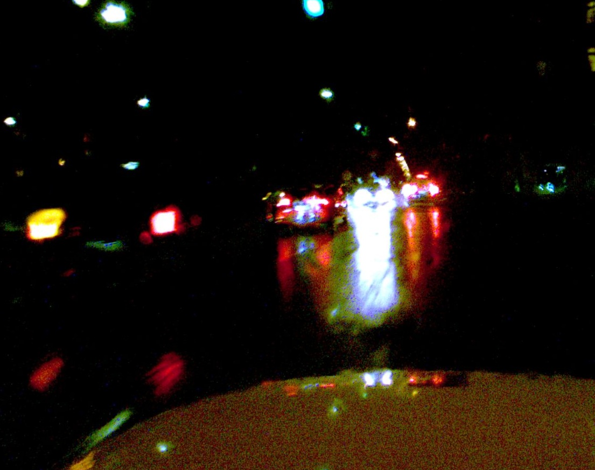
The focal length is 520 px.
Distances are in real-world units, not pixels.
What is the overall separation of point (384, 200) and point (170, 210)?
29955 mm

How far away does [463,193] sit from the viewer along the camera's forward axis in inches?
1946

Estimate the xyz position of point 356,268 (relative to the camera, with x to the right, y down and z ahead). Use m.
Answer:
(0.99, 0.54, 8.44)

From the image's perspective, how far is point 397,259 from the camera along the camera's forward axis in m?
8.79

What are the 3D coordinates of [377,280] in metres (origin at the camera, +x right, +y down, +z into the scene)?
(1.15, 0.64, 7.31)

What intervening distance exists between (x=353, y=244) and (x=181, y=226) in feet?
13.0

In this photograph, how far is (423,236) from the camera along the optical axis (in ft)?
39.2

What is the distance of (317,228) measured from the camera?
54.9 feet

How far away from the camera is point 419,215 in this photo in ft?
105

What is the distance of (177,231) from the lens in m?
7.82

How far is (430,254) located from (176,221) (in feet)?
14.5

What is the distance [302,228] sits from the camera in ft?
54.8

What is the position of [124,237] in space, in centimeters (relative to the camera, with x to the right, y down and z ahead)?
(-215, 1, 763)

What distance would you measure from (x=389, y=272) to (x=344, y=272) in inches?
27.5

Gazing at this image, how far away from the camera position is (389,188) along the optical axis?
3633 cm

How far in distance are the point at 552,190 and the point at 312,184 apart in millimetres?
27133

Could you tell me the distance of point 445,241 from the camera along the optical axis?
10911mm

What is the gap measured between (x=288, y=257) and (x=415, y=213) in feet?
55.8
